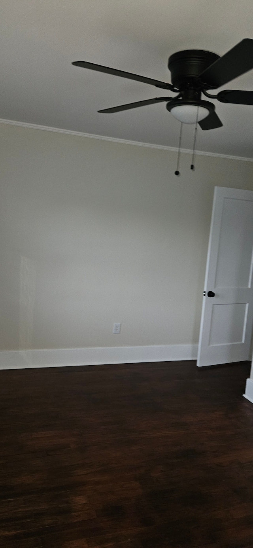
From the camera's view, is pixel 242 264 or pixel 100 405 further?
pixel 242 264

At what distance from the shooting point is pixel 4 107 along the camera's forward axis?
323 centimetres

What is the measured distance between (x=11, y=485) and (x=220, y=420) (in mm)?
1698

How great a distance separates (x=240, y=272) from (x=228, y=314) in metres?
0.48

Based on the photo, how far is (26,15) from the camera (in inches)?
68.8

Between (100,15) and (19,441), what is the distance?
8.16ft

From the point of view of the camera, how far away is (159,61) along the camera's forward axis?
2109mm

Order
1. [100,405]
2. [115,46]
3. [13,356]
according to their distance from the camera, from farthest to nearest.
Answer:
[13,356] > [100,405] > [115,46]

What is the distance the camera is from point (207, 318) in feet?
14.2

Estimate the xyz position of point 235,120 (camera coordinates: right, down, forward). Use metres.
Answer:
(0.81, -1.13, 3.01)

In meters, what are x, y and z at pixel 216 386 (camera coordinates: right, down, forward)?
(0.87, 1.08, 3.90)

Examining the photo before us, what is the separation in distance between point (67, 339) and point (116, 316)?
0.56 meters

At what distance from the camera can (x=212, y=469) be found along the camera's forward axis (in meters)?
2.58

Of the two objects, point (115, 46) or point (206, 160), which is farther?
point (206, 160)

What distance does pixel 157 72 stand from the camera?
228 centimetres

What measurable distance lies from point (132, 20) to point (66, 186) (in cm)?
228

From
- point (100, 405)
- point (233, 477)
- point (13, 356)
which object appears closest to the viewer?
point (233, 477)

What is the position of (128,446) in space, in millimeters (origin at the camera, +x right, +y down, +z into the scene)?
(12, 1172, 2762)

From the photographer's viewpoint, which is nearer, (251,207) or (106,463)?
(106,463)

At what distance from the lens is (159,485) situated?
2.38m

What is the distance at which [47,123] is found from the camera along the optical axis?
3.61m

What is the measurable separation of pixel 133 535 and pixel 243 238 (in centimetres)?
326

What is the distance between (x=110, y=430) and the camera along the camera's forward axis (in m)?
2.95
